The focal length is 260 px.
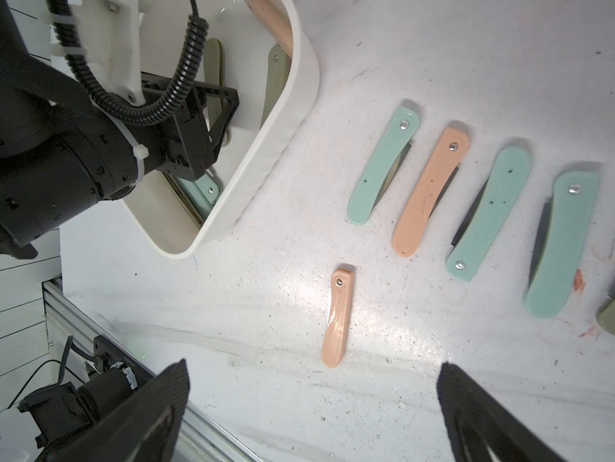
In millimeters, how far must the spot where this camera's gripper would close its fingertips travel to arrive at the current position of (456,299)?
169

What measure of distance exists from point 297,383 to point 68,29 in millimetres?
336

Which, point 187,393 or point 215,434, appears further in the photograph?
point 215,434

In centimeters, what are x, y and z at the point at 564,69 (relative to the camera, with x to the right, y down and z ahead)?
(16.6, -9.7, 16.4)

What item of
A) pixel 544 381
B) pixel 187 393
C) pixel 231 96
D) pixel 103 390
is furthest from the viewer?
pixel 103 390

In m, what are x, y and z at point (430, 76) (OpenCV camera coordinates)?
(0.095, -0.111, 0.197)

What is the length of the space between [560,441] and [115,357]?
60.1cm

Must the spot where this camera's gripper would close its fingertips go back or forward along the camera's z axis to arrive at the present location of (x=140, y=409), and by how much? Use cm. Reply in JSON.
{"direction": "back", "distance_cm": 2.3}

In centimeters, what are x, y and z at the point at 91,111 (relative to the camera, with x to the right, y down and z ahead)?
(-13.2, -6.8, 16.1)

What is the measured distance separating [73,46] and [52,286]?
61.2cm

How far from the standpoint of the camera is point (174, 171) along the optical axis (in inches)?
8.84

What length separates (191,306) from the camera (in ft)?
1.20

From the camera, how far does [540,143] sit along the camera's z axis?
0.573 feet

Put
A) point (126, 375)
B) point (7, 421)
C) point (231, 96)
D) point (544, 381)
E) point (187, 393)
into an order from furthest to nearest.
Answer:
point (126, 375) > point (7, 421) > point (231, 96) > point (544, 381) > point (187, 393)

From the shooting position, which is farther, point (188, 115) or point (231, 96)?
point (231, 96)

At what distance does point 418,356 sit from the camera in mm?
234

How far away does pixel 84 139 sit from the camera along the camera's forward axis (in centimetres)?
16.5

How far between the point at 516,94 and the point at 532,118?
1.9 cm

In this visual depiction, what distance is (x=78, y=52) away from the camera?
6.08 inches

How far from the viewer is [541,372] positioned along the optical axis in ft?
0.64

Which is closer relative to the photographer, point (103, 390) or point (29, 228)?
point (29, 228)

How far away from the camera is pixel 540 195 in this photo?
179mm

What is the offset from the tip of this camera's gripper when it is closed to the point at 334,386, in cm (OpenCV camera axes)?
(2.7, 10.6, 18.5)

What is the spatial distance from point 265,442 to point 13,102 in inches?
15.40

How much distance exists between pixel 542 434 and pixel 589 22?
0.895ft

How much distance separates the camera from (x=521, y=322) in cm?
19.5

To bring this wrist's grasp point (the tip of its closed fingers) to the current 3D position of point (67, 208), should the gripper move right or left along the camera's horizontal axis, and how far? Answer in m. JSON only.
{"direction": "left", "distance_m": 0.151}
